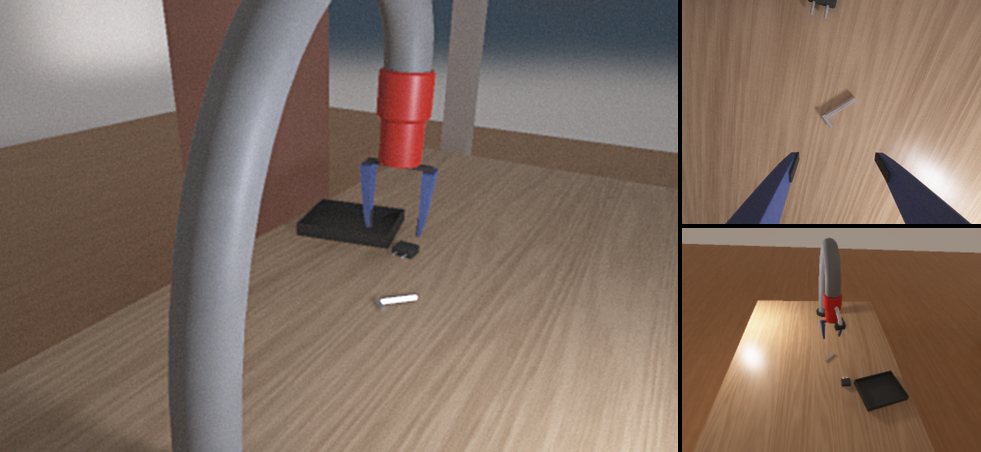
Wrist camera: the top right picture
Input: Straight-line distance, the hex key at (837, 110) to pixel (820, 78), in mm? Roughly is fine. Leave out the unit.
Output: 58
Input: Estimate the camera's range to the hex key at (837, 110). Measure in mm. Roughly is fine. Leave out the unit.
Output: 229
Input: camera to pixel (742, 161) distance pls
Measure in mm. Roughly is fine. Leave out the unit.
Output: 267
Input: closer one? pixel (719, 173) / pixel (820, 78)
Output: pixel (820, 78)
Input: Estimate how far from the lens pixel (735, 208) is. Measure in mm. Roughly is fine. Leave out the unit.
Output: 299
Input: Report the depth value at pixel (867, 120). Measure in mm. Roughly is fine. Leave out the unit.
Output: 243
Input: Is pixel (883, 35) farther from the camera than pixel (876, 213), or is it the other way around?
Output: pixel (876, 213)
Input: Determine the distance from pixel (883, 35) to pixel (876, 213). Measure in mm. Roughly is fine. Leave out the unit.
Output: 350
